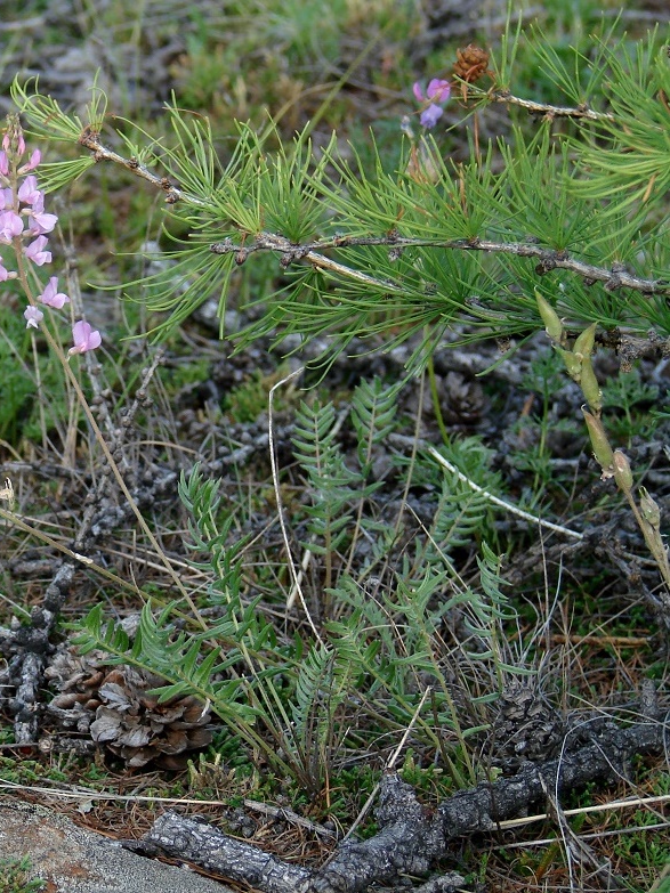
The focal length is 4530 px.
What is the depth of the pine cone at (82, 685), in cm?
185.9
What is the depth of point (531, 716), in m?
1.82
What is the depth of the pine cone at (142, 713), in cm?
183.7
